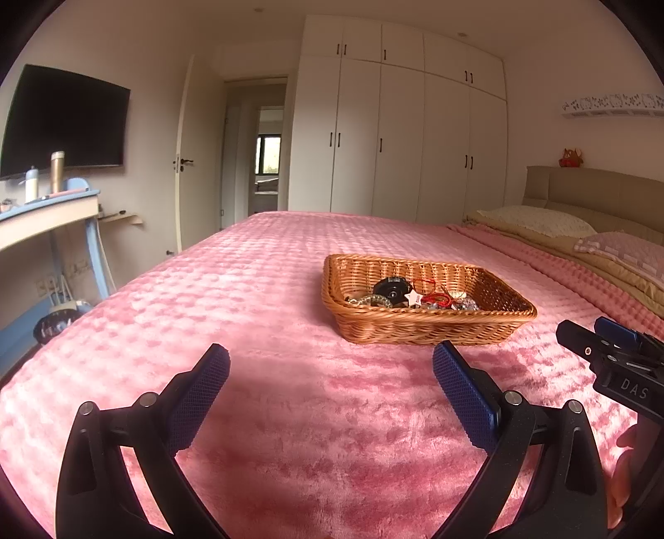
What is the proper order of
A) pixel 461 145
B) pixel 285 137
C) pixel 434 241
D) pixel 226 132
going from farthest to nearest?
pixel 226 132
pixel 285 137
pixel 461 145
pixel 434 241

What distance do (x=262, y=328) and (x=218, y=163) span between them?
2921mm

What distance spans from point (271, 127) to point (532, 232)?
423.0cm

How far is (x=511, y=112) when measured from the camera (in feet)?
5.558

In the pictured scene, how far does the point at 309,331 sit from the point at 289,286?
0.438 feet

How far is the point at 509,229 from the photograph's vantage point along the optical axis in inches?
43.97

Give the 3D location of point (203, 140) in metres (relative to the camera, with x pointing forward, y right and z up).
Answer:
(2.068, -1.277, 1.342)

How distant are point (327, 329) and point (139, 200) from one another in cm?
190.1

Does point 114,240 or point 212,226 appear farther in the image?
point 212,226

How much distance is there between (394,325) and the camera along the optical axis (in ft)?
0.850

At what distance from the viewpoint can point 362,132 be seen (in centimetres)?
188.4

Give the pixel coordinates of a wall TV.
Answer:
(67,120)

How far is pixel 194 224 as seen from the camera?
87.16 inches

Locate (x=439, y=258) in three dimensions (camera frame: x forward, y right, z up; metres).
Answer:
(0.683, 0.306, 0.045)

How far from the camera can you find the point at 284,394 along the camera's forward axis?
0.658 feet

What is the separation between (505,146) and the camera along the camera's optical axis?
1.887 m

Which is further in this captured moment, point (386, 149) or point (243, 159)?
point (243, 159)

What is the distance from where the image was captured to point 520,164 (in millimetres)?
1744
